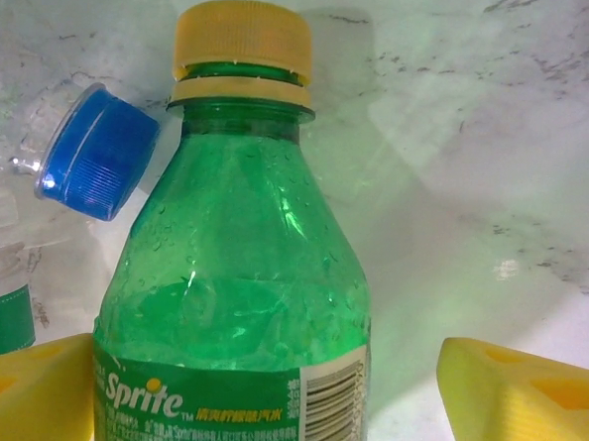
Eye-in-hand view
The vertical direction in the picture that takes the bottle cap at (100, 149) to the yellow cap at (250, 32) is up.
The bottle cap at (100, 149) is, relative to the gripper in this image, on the left.
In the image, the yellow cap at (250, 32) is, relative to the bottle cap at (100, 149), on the right.
